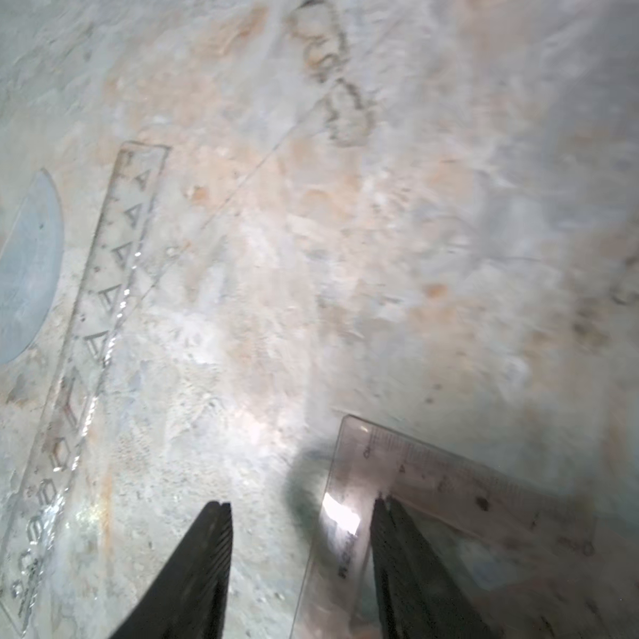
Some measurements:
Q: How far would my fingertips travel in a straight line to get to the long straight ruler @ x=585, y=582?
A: 65 millimeters
